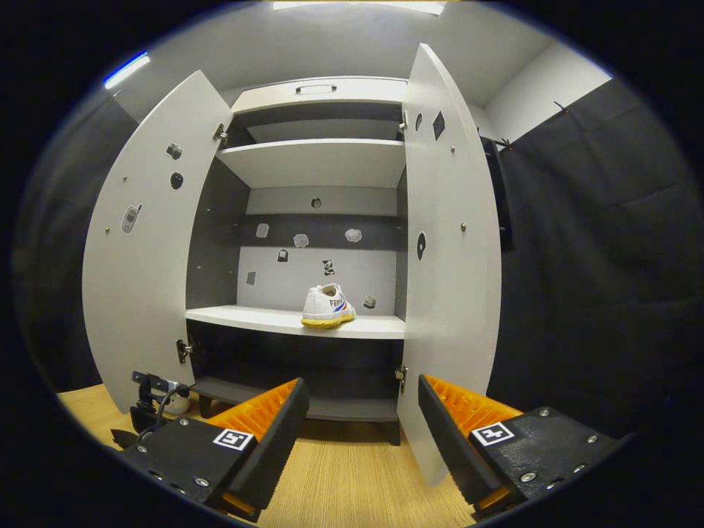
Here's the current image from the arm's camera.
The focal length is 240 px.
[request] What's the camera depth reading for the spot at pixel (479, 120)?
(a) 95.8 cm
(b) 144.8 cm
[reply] (b)
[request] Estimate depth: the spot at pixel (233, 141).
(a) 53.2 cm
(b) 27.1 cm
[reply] (a)
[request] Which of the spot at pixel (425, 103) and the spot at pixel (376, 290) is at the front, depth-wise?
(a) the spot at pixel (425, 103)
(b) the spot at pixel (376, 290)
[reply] (a)
